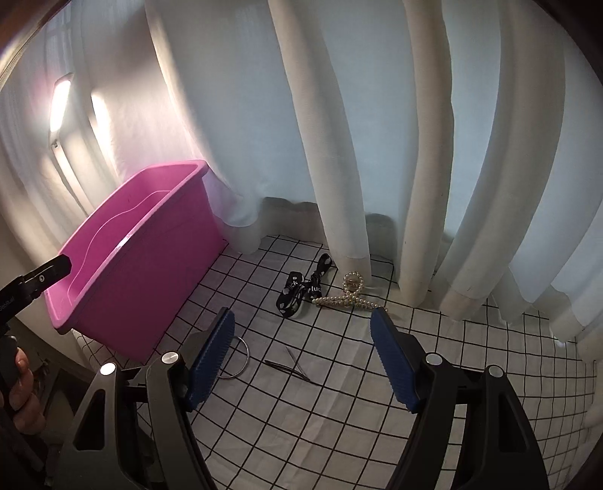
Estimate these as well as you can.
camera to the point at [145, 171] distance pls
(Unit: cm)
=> 40.4 cm
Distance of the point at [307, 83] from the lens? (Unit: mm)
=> 166 mm
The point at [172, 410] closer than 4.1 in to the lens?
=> Yes
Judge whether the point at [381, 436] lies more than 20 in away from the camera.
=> No
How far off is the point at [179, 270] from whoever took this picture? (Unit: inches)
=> 13.7 in
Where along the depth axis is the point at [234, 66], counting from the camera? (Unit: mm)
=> 240 mm
